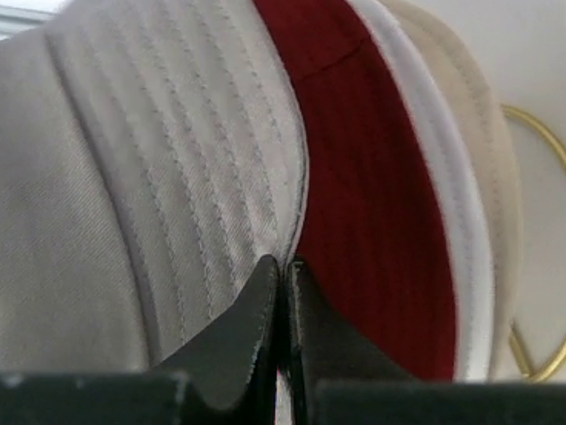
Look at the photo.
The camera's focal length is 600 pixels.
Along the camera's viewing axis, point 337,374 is 7.9 cm out.
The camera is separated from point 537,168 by 28.1 cm.
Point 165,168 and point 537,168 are 19.5 cm apart.
